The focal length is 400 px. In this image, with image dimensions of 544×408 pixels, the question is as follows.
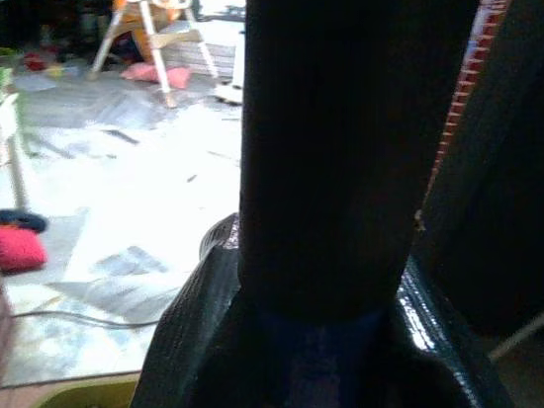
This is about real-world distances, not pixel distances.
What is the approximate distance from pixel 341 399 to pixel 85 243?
1.266 metres

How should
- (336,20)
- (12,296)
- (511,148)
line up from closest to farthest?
(336,20) → (511,148) → (12,296)

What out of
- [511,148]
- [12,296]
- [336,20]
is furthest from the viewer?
[12,296]

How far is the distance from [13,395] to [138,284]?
37.6cm

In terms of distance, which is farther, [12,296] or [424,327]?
[12,296]

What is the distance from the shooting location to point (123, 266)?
1142 mm

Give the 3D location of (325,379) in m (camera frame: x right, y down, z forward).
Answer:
(0.009, 0.028, 0.065)

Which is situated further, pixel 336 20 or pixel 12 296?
pixel 12 296

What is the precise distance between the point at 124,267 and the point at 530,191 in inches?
40.31

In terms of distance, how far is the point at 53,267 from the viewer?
109.4cm

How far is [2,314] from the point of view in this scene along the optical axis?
0.848m

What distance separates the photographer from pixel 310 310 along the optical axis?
58 millimetres

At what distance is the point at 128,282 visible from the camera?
1.093 m

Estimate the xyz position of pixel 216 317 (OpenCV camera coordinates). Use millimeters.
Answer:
(-8, 16, 56)

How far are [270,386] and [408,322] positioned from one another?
0.082ft

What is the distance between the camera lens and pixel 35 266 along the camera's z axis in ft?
3.523

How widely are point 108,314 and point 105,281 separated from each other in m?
0.117

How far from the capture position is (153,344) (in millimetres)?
60

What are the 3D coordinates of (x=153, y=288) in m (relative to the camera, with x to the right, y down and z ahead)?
(-0.324, 0.233, 1.088)

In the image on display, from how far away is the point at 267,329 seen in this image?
0.200 feet

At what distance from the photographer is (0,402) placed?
2.566 ft

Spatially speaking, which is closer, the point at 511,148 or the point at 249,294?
the point at 249,294

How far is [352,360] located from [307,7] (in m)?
0.053
